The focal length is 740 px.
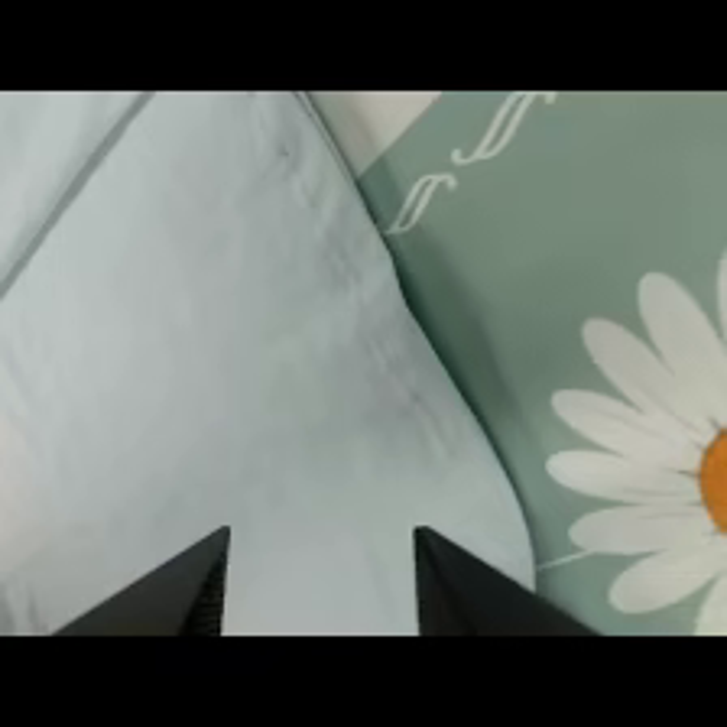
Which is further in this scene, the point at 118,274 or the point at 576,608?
the point at 118,274

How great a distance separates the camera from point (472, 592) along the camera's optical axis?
0.493 ft

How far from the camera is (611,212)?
19.2 centimetres

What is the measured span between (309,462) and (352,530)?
1.24 inches

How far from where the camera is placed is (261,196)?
0.900 feet

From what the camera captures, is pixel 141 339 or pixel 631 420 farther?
pixel 141 339

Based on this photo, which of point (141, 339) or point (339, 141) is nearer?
point (339, 141)

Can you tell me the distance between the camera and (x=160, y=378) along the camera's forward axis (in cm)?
34.7

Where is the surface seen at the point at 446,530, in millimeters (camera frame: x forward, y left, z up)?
(259, -46, -44)

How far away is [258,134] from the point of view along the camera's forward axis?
0.266m

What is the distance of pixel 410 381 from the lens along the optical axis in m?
0.252

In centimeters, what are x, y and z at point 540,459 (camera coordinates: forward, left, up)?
(22.8, -6.9, -1.7)

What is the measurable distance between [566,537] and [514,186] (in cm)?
10.6

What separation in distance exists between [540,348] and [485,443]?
38 mm

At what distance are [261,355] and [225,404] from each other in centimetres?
3.5

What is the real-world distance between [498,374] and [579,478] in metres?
0.039

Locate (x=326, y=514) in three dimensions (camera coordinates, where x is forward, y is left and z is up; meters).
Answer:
(0.298, -0.004, -0.044)

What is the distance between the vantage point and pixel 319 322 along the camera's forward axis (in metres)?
0.270

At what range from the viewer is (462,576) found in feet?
0.523

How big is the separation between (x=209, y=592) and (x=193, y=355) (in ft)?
0.564

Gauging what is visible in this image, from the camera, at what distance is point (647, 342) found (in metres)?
0.195
